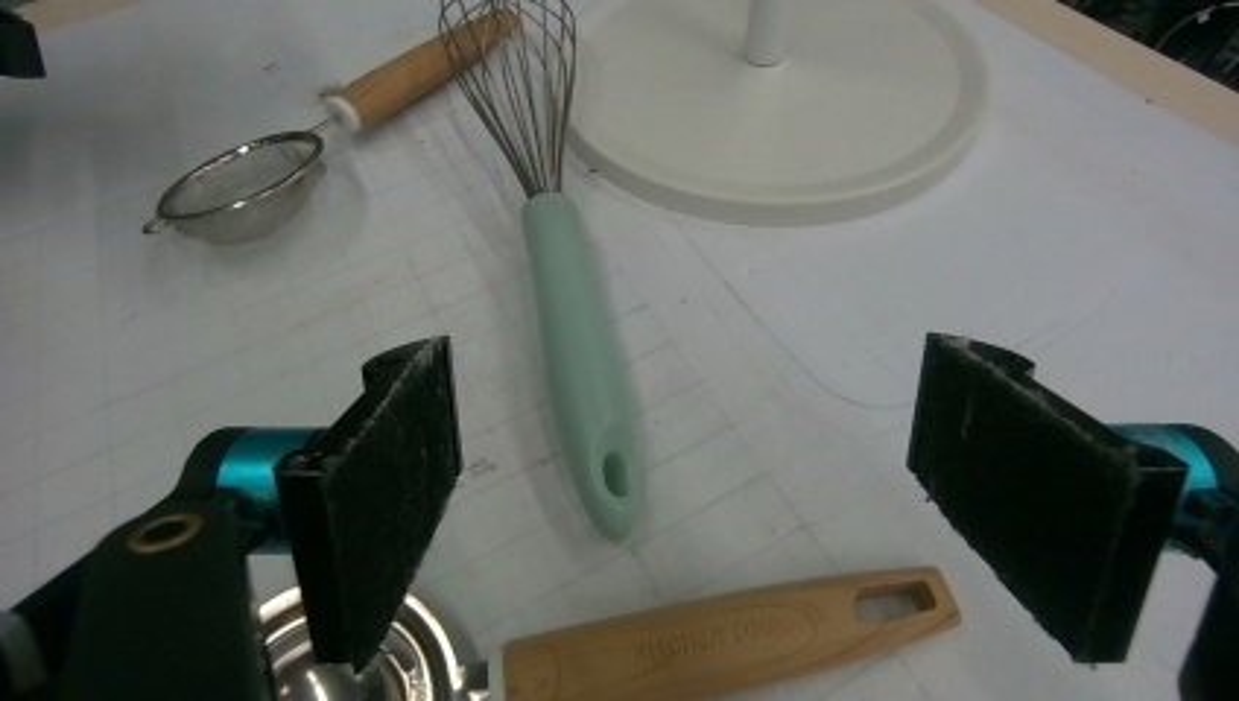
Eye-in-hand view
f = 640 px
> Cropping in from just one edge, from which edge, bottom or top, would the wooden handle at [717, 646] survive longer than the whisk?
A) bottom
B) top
B
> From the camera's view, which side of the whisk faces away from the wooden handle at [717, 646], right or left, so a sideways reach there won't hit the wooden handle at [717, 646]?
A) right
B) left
B
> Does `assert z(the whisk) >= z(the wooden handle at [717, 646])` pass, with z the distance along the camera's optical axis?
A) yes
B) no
A
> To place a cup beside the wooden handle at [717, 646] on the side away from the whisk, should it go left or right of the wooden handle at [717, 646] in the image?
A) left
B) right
B
